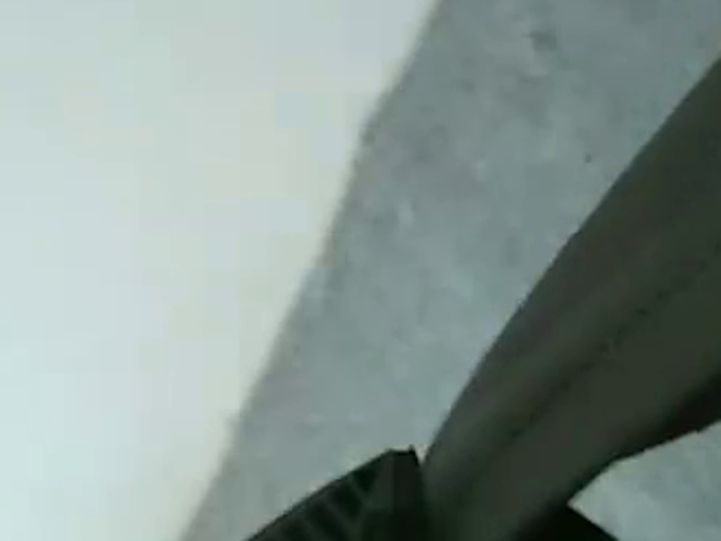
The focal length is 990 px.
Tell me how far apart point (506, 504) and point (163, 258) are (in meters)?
0.379

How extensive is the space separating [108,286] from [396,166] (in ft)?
0.476

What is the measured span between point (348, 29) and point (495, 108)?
8.5cm

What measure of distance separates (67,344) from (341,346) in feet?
0.425

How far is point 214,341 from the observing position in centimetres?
51.2

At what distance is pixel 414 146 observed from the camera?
17.13 inches

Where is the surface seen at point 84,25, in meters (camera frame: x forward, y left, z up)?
(0.401, 0.104, 0.094)

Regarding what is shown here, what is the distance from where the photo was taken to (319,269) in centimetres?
49.3

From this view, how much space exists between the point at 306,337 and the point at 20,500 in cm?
17.4

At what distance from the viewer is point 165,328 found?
19.66 inches

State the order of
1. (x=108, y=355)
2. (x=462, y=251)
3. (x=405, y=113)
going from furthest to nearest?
(x=108, y=355), (x=405, y=113), (x=462, y=251)

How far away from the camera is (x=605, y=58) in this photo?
33.8cm

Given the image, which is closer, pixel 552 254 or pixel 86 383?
pixel 552 254

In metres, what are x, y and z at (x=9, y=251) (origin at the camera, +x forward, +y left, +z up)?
(0.449, 0.149, 0.008)

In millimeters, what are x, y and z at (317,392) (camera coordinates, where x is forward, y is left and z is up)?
(480, 20, -59)

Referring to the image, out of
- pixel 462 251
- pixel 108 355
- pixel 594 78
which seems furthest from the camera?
pixel 108 355

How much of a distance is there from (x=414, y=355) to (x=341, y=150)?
0.364 feet

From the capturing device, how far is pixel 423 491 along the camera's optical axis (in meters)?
0.127

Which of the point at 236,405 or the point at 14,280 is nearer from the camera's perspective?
the point at 14,280

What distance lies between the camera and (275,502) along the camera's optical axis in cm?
50.3

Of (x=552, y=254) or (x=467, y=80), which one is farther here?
(x=467, y=80)

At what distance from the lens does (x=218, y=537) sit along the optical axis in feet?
1.808

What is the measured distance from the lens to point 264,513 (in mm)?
510
